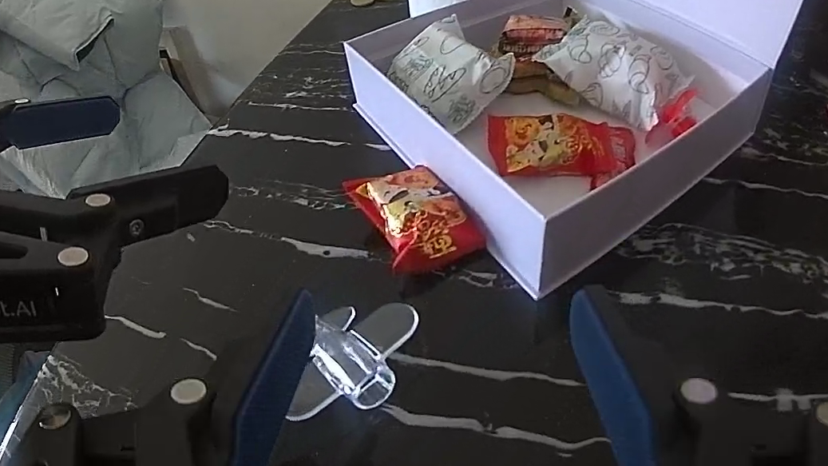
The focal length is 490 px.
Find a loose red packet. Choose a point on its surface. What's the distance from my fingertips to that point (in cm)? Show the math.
Where the fingertips would meet: pixel (445, 300), depth ≈ 12.9 cm
Loose red packet: pixel (419, 223), depth ≈ 25.7 cm
Ahead = object depth - fingertip depth = 25.7 - 12.9 = 12.8 cm
Right of the fingertips ≈ -1.3 cm
Down from the fingertips ≈ -0.6 cm
Total distance = sqrt(ahead^2 + right^2 + down^2) = sqrt(12.8^2 + (-1.3)^2 + (-0.6)^2) = 12.9 cm
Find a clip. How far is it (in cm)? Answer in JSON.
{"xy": [355, 363], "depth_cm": 21.9}
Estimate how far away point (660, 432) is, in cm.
6.6
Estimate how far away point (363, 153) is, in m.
0.347
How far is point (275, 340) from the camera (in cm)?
8.9
